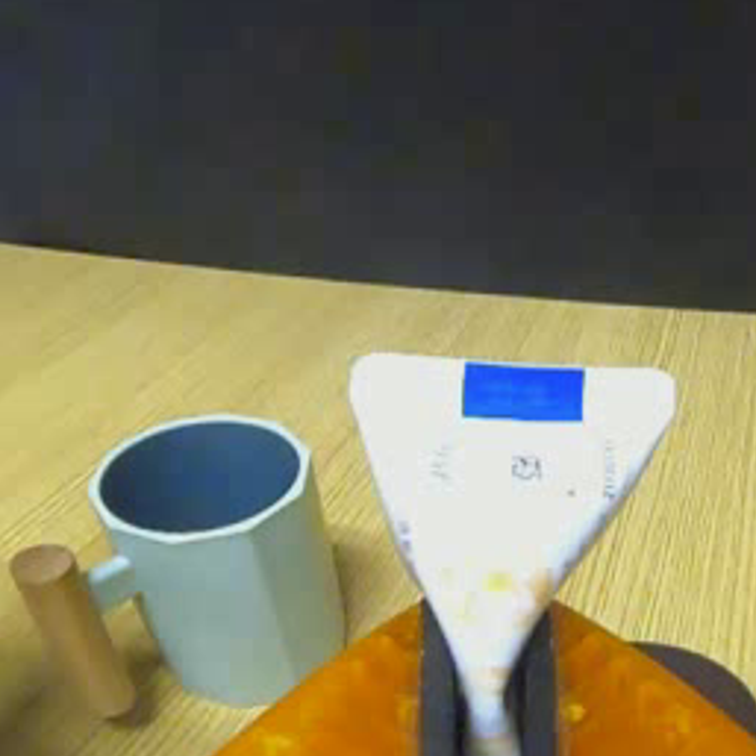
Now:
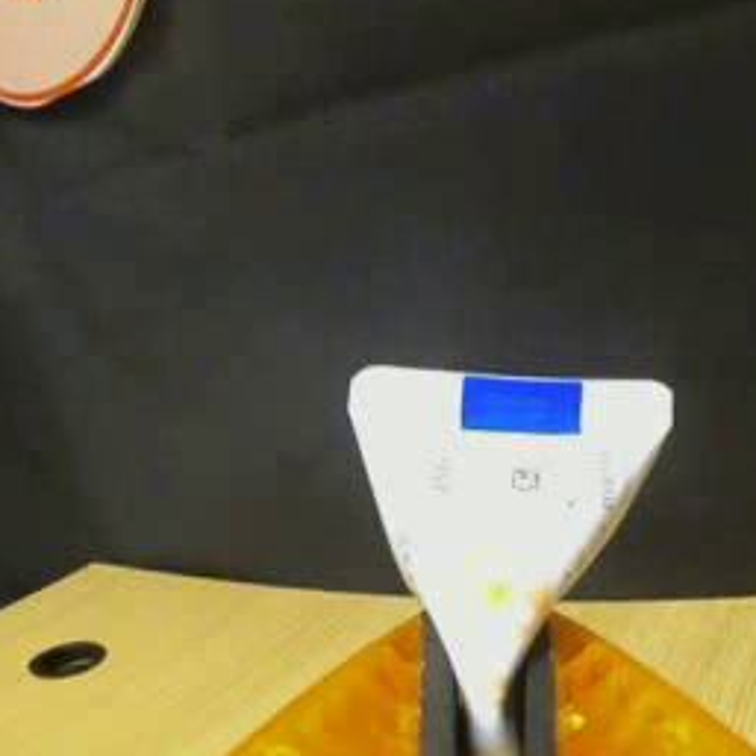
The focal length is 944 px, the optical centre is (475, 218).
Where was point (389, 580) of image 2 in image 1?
[193, 250]
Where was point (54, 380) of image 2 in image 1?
out of view
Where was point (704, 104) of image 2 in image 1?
out of view
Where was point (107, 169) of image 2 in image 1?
out of view
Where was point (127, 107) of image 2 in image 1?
out of view
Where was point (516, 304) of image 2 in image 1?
[317, 44]
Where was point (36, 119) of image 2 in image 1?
out of view
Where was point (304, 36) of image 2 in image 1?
out of view
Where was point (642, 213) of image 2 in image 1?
out of view
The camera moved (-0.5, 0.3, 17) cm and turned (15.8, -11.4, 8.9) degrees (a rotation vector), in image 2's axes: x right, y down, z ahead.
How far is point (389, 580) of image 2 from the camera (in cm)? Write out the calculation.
Same point in image 1: (193, 250)
Lens distortion: too large to triangulate
Estimated depth ≈ 49.5 cm
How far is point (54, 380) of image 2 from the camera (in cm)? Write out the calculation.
Same point in image 1: out of view, so can't triangulate
Estimated depth ≈ 57.9 cm
